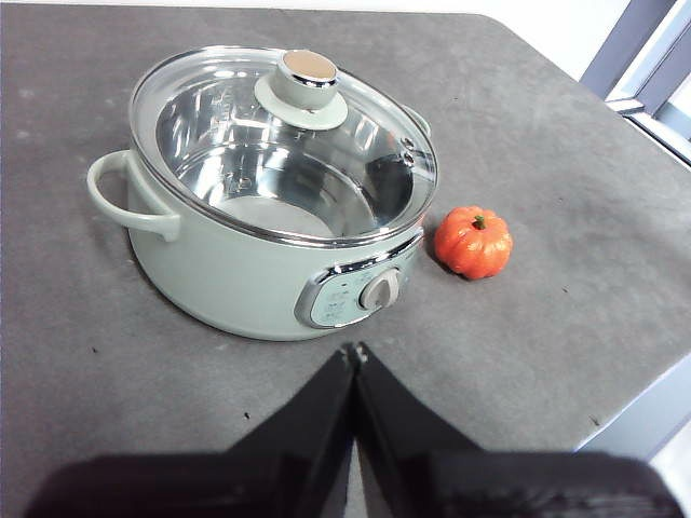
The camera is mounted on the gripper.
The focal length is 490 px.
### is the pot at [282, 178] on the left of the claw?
yes

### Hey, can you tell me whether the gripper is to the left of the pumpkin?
yes

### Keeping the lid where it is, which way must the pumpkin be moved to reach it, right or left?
left

